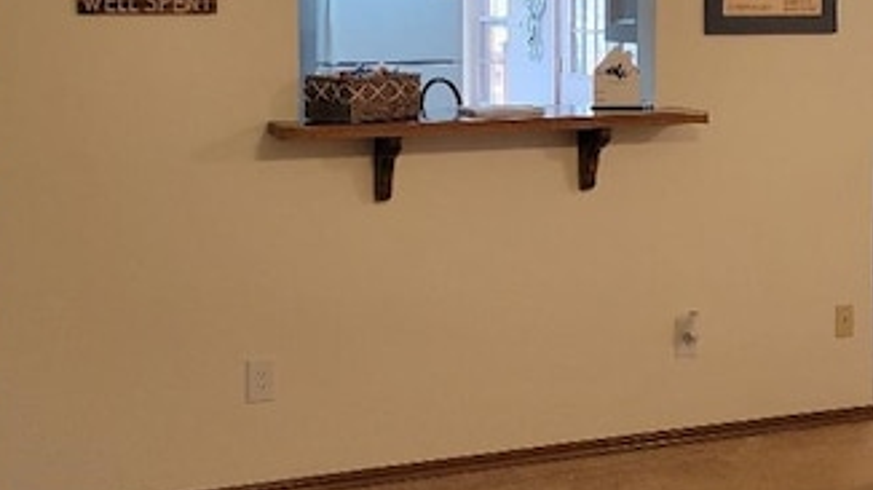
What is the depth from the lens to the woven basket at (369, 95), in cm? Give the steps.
Opposite edges: (302, 97), (422, 93)
Real span across the view ≈ 32.5 cm
Apparent span = √((422 - 302)² + (97 - 93)²) = 120 px
Focal length ≈ 1250 px
Depth = focal length · real span / apparent span = 1250 · 32.5 / 120 = 338.5 cm
